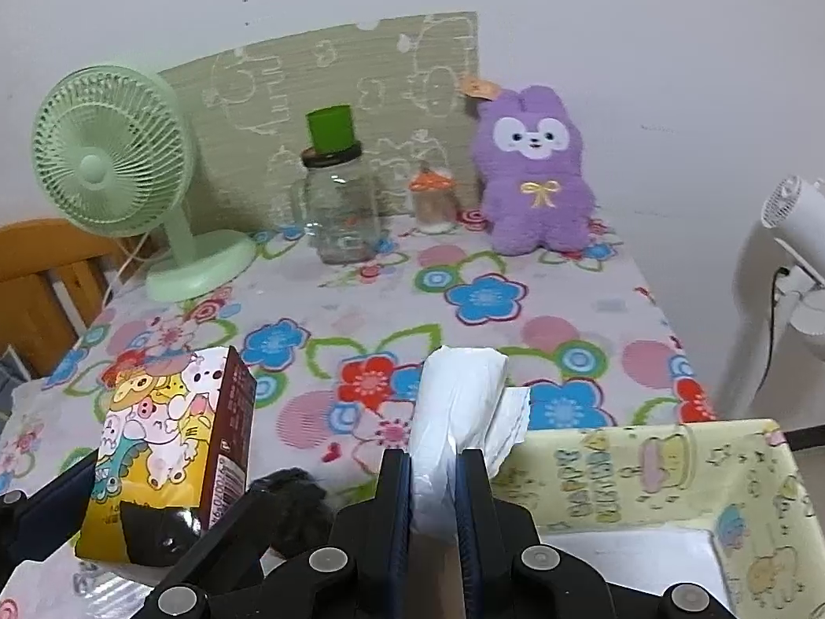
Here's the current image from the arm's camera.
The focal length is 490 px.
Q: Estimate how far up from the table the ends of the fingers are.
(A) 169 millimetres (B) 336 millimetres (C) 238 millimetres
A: A
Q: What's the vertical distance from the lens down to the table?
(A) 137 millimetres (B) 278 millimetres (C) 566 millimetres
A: B
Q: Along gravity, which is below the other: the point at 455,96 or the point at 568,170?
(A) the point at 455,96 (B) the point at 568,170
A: B
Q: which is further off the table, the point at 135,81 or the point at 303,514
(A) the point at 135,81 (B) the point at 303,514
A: A
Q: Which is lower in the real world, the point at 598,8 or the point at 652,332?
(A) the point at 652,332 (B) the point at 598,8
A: A
